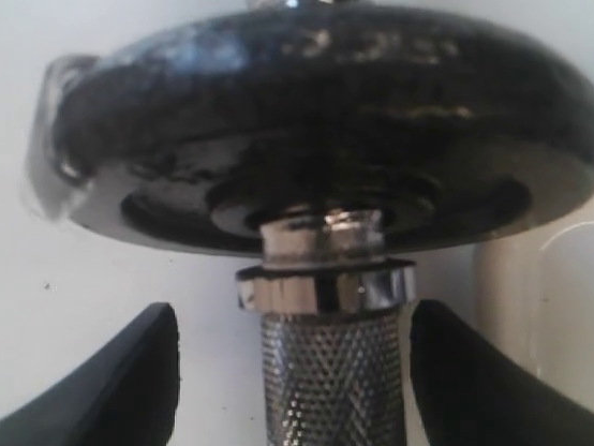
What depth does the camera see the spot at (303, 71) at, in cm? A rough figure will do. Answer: 5 centimetres, roughly.
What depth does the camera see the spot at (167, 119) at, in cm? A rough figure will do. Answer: 6 centimetres, roughly.
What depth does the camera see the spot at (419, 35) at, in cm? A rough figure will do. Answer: 5 centimetres, roughly.
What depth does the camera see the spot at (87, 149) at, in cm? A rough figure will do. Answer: 6 centimetres, roughly.
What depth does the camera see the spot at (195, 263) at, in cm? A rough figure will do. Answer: 14 centimetres, roughly.
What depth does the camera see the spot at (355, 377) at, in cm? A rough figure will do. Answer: 9 centimetres, roughly.
